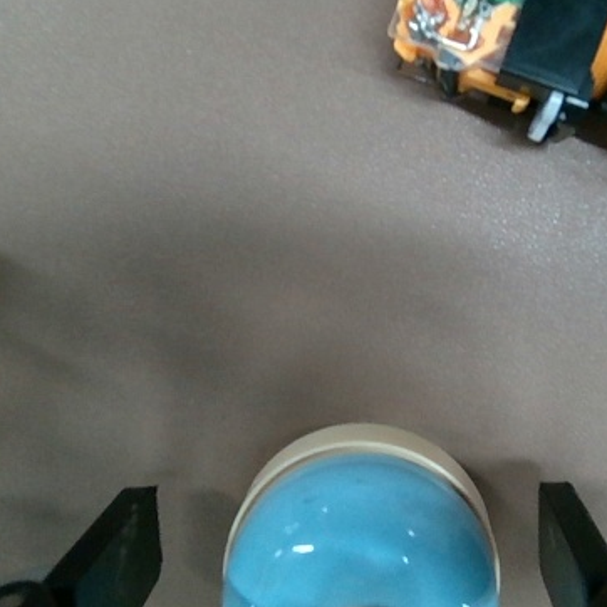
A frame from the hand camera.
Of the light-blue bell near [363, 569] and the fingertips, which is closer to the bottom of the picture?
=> the light-blue bell near [363, 569]
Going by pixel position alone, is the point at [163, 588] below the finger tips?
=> yep
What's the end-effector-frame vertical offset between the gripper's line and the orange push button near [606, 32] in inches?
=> up 4.3 inches
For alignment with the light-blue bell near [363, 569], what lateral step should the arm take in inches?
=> right 0.2 inches
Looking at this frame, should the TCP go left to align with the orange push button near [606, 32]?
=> nope
